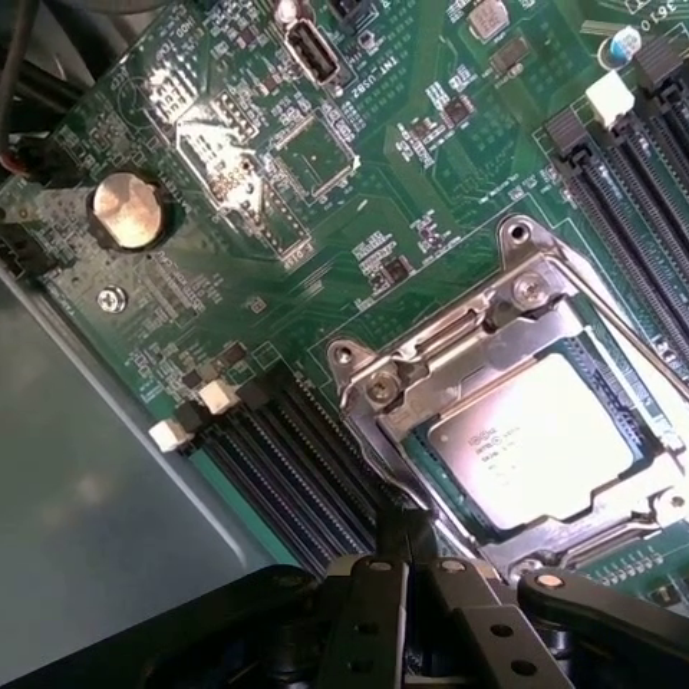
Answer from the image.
Operator: will need to grip the cpu at [534, 435], how wide is it
(in millimeters) Tell me briefly.
Robot: Around 42 mm, I'd say.
Operator: How far are the metal-framed socket at [398, 376] and the green motherboard at [263, 160] from each other, in millimeters? Tell me briefly.
Robot: 67 mm
Operator: So how far away from us is the green motherboard at [263, 160] in this picture, in millimeters? Tell me briefly.
Robot: About 145 mm from the camera.
